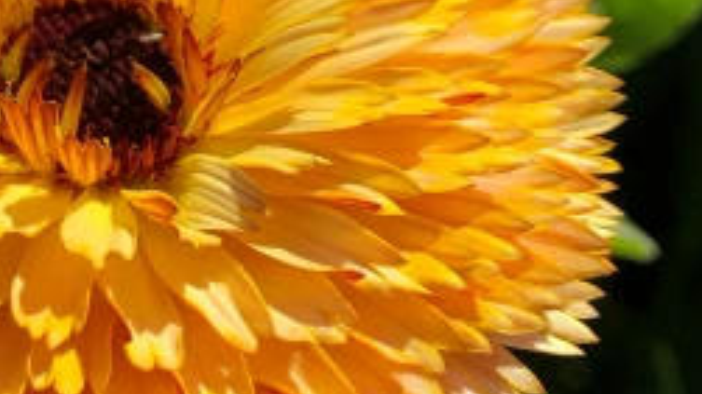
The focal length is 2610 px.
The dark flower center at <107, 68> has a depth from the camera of 17.3 cm.
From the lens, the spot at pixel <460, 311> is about 14.3 cm away.
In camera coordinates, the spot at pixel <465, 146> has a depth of 14.7 cm.
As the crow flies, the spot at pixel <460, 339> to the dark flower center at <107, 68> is 3.7 cm.
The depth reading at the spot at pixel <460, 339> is 14.4 cm.
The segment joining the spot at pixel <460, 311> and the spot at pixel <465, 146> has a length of 1.0 cm.
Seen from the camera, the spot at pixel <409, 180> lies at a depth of 14.6 cm.
